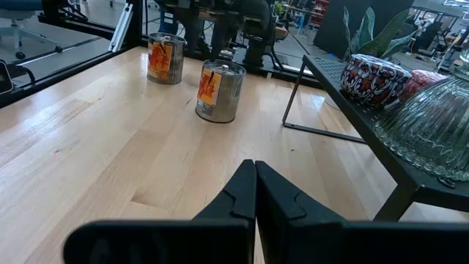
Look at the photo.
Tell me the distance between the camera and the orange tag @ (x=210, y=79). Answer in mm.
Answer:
377
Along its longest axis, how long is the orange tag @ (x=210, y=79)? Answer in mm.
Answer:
53
